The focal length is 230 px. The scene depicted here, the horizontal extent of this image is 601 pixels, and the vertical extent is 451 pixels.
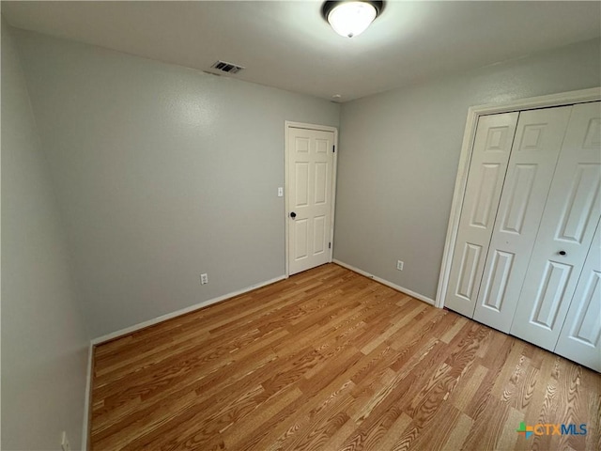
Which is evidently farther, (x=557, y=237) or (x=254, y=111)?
(x=254, y=111)

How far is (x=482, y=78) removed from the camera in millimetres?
2012

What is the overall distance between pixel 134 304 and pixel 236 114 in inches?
83.1

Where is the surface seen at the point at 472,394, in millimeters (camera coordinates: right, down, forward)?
(1218, 1192, 1633)

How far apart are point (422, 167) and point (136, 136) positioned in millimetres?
2757

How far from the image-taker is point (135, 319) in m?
2.20

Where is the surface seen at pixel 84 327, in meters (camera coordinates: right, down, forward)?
(-1.78, 0.84, 1.91)

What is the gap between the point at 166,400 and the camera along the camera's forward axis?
5.19ft

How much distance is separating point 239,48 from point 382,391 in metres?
2.71

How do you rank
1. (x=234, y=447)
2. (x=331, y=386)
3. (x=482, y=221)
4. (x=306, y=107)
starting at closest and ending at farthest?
(x=234, y=447), (x=331, y=386), (x=482, y=221), (x=306, y=107)

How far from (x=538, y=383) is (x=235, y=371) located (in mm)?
2270

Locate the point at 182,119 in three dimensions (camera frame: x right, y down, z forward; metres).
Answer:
(-1.07, -0.96, 2.11)

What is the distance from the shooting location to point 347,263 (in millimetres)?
3570

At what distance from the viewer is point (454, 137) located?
2256 millimetres

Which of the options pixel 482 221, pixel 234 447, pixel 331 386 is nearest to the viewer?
pixel 234 447

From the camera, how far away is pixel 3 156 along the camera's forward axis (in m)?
1.02

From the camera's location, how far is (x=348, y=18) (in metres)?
1.24

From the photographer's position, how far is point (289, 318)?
2.43m

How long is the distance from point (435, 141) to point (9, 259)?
10.2ft

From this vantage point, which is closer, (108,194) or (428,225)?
(108,194)

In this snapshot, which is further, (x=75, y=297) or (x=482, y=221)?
(x=482, y=221)

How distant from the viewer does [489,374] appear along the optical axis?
70.3 inches

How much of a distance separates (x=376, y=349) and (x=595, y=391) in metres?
1.49
